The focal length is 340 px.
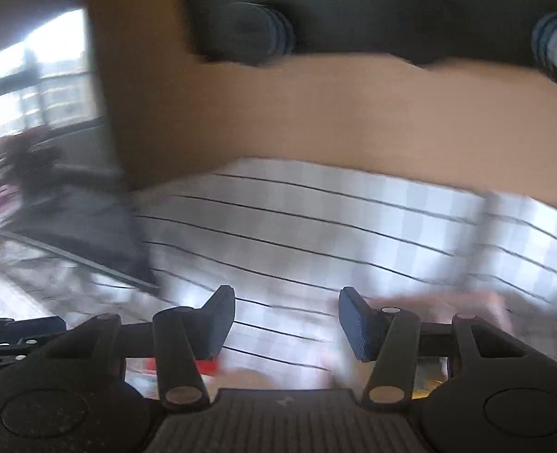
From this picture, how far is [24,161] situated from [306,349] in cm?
44.1

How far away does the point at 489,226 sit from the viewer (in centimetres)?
31.7

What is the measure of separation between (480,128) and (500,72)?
0.192 ft

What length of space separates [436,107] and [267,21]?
0.169 metres

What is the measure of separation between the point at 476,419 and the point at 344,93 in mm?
307

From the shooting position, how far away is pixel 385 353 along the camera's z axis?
0.236 ft

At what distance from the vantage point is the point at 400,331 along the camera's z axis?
81 mm

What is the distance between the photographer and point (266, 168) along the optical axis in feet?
1.285

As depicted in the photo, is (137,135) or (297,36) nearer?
(297,36)

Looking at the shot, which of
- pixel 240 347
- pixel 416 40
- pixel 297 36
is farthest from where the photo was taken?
pixel 240 347

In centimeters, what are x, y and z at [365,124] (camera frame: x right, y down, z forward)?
(8.5, -9.9, 31.6)

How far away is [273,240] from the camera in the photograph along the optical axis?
0.400 metres

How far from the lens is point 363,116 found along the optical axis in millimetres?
312

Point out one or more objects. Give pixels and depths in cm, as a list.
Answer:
- black socket strip (374,17): 24.2 cm
- pink box (466,303): 32.4 cm

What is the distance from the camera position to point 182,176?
44.1 cm

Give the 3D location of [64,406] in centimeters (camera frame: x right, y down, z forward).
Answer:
(-3.9, 3.3, 4.7)

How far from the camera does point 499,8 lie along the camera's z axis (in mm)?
191
